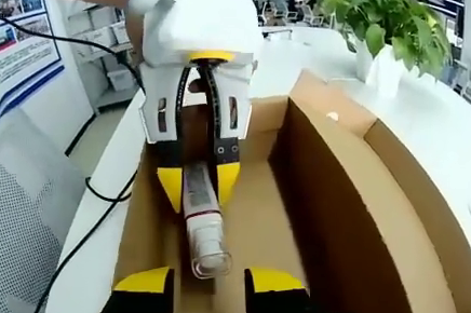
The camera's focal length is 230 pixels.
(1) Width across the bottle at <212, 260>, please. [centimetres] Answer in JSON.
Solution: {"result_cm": 2.7}
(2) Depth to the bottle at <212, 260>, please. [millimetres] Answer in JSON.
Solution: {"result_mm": 142}
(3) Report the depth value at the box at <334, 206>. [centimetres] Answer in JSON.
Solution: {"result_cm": 15.8}
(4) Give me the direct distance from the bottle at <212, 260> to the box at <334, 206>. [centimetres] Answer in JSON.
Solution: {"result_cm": 10.3}
